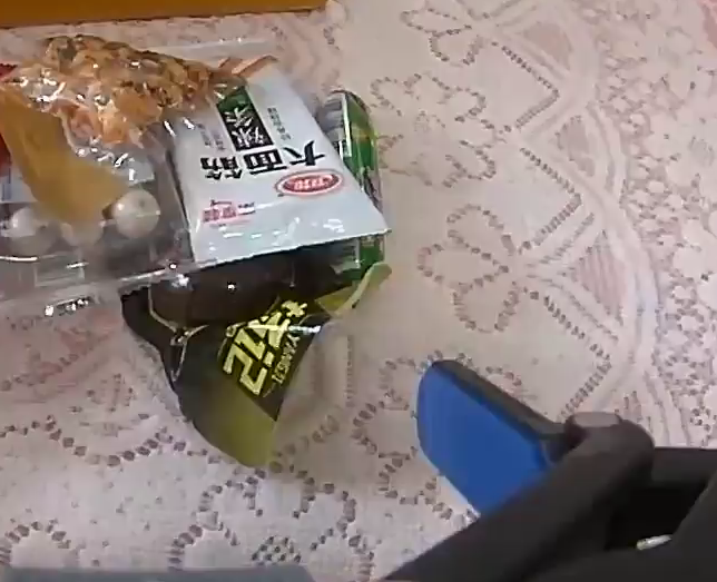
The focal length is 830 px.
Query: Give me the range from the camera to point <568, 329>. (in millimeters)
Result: 314 mm
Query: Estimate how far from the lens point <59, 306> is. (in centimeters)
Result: 23.7 cm
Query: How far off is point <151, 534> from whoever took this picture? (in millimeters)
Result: 243 mm
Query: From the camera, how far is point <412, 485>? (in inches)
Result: 10.6 in
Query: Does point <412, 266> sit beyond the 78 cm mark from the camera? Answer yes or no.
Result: no
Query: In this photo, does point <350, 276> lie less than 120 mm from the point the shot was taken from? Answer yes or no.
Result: no
